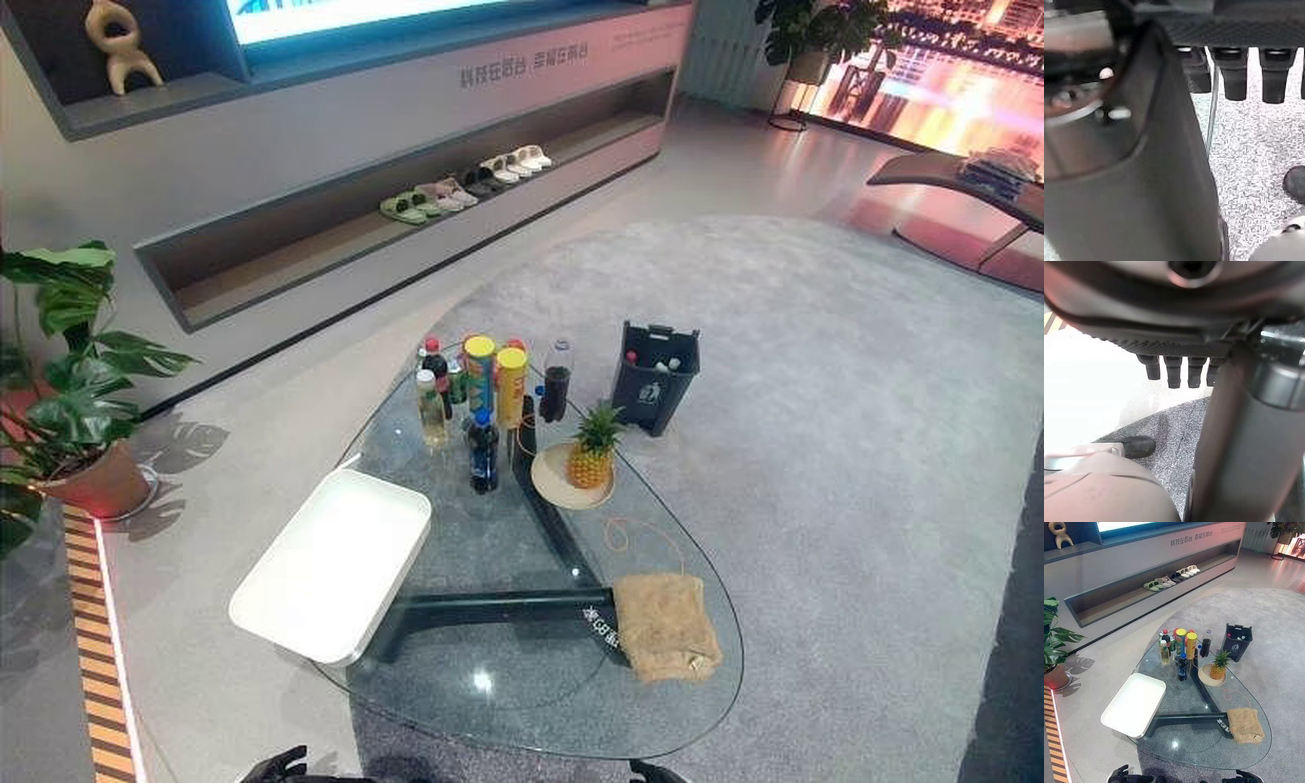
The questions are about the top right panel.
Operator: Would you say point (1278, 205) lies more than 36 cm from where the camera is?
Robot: Yes.
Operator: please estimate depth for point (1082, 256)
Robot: 7.1 cm.
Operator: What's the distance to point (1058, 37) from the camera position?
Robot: 5.9 cm.
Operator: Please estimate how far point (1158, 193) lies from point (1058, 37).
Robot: 3.2 cm.
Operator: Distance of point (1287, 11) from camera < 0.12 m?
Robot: Yes.
